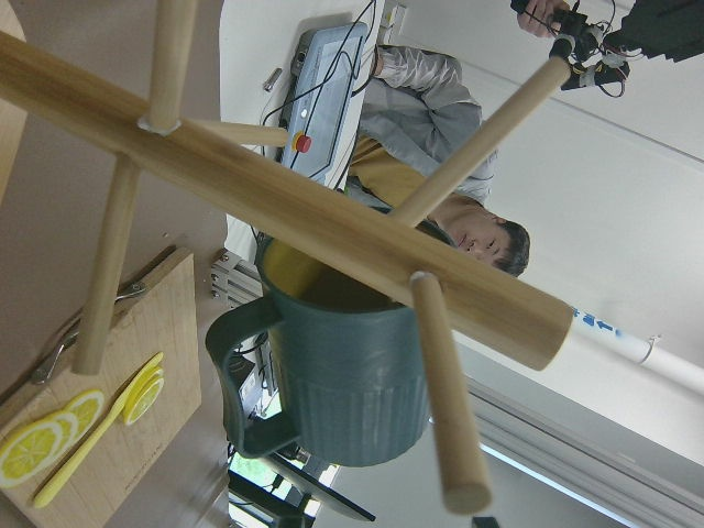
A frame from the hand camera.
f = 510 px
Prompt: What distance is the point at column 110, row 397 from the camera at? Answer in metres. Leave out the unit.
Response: 0.492

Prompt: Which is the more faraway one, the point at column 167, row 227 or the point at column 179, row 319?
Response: point at column 179, row 319

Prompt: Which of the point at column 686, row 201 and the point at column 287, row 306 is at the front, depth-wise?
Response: point at column 287, row 306

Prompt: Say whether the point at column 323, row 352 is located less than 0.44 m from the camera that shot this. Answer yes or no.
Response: yes

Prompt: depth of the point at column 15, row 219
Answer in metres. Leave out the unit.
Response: 0.314

